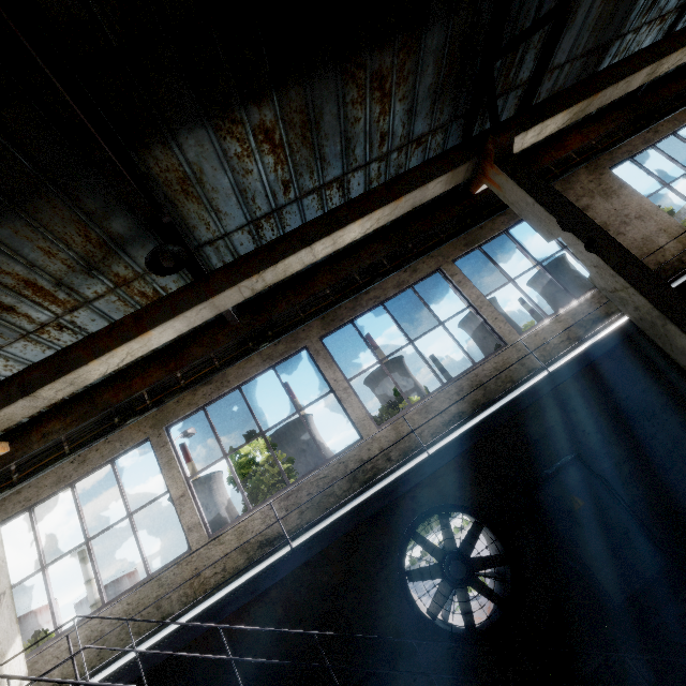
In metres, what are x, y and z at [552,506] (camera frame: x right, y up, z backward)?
(3.89, -3.03, -6.37)

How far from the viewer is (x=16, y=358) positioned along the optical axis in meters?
6.54

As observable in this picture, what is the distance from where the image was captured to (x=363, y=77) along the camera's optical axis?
5.83 metres

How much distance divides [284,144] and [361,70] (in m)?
1.73

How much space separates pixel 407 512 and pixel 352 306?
4851mm

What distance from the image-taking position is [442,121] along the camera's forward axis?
25.0ft

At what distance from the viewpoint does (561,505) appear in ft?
20.9

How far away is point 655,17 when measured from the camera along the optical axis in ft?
28.7

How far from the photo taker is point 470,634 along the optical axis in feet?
19.9

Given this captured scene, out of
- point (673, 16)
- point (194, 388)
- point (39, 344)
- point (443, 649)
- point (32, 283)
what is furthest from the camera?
point (673, 16)

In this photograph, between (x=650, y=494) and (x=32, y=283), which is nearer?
(x=32, y=283)

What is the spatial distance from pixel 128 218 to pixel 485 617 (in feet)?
31.1

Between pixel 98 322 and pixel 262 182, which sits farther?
pixel 98 322

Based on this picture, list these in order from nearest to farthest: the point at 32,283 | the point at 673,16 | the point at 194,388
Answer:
the point at 32,283 < the point at 194,388 < the point at 673,16

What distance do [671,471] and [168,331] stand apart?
9.98m

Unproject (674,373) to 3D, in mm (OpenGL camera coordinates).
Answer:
(7428, -684, -7680)

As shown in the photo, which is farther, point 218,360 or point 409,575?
point 218,360

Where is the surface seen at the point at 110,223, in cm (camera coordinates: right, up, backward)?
(-371, 191, -548)

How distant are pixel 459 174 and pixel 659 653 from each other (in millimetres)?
8105

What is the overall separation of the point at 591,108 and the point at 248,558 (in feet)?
37.8

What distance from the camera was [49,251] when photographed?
5320 mm

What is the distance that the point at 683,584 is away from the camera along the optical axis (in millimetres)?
5801

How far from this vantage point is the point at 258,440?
23.7m
